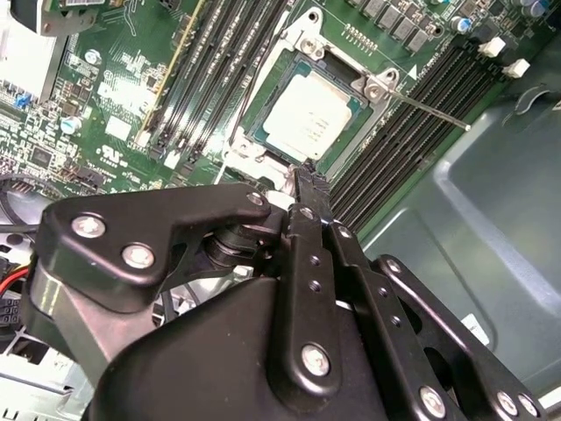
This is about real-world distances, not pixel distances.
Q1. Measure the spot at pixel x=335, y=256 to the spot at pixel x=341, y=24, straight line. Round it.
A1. About 14 centimetres

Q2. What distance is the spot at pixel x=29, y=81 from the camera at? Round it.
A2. About 19 centimetres

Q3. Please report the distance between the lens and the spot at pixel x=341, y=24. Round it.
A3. About 19 centimetres

